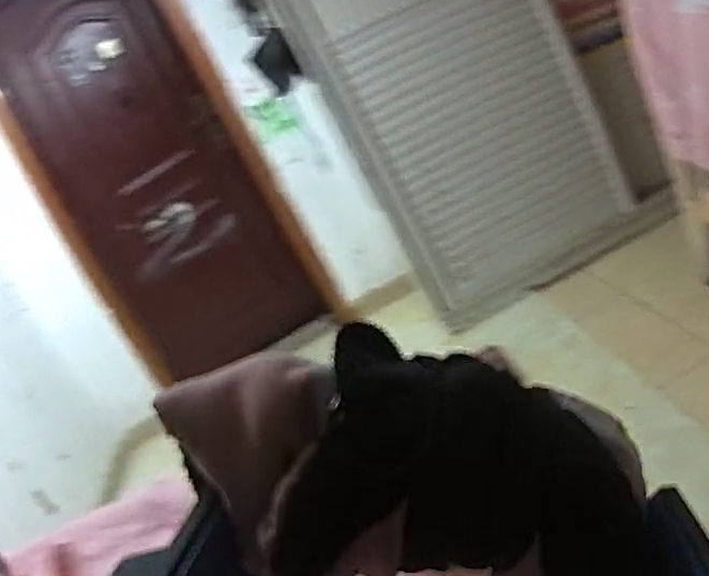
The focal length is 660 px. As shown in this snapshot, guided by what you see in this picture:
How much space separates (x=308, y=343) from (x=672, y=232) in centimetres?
152.7

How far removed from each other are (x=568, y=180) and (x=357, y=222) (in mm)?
917

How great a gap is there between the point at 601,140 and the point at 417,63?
2.202 ft

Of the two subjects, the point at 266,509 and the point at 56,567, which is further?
the point at 56,567

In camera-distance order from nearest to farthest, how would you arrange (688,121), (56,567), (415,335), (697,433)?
(56,567), (697,433), (688,121), (415,335)

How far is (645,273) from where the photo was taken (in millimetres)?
1899

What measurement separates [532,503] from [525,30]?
83.09 inches

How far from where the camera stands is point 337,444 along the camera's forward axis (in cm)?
10.1

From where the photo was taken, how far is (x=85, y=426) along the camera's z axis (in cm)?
254.6

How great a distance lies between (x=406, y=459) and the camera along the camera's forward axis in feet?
0.326

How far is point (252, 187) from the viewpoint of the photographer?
2.709 metres

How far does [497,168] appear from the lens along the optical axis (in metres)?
2.072

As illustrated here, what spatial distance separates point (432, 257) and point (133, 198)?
1.327 meters

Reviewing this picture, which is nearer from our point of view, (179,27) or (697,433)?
(697,433)

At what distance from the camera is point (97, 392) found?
2.760 meters

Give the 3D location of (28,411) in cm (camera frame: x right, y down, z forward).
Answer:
(-122.4, 43.1, 220.9)

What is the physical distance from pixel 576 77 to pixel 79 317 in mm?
2168

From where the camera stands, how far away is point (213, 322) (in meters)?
2.806

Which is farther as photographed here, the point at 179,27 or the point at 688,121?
the point at 179,27

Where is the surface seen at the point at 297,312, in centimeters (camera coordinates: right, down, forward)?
(-24.7, 10.1, 283.9)

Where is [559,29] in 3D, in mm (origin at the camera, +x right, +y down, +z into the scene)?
(640, -851, 1953)

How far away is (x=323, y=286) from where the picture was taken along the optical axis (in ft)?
8.997

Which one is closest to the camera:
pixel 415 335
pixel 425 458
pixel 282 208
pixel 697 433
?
pixel 425 458
